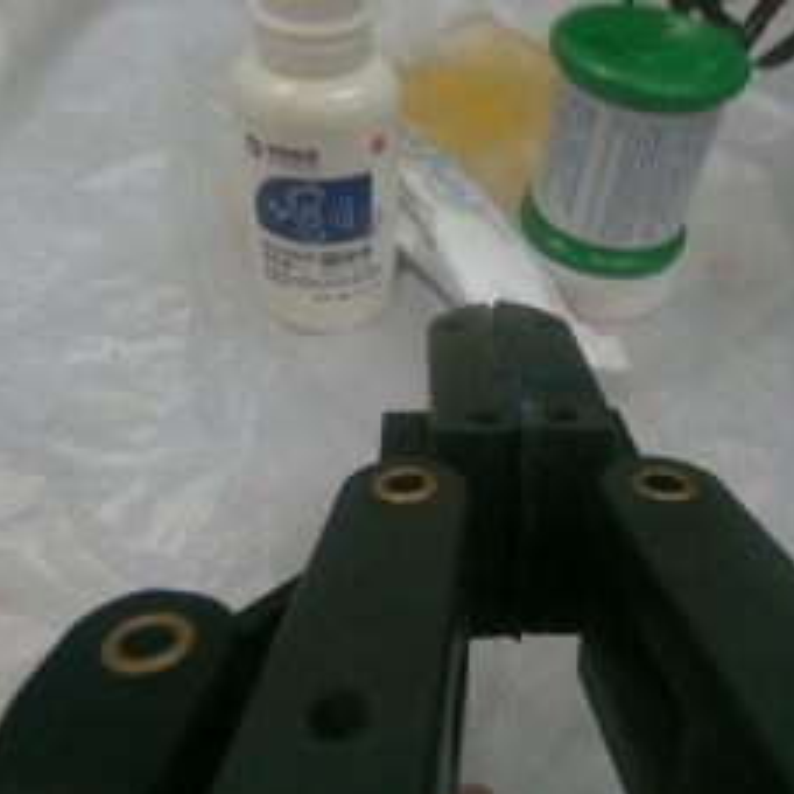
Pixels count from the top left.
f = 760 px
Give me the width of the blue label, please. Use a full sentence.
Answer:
To fit around the blue label, the fingers should spread 12 millimeters.
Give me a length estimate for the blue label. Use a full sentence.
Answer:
Lengthwise, the blue label comes in at around 22 millimeters.
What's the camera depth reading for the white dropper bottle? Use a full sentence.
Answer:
The white dropper bottle lies at roughly 136 millimeters from the camera.
